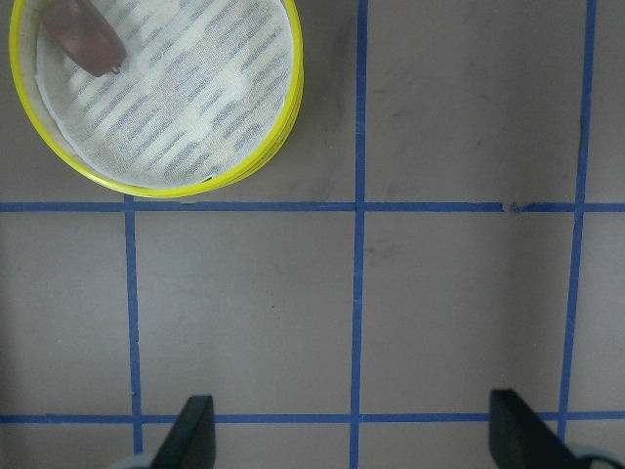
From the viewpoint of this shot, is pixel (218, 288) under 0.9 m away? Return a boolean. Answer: true
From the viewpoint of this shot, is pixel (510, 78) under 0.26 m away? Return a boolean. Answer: false
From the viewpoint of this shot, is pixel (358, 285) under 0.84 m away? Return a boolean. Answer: true
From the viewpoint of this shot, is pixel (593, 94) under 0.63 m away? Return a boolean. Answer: true
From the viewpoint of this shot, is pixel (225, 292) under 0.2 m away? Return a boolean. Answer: false
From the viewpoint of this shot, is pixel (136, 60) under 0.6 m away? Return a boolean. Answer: true
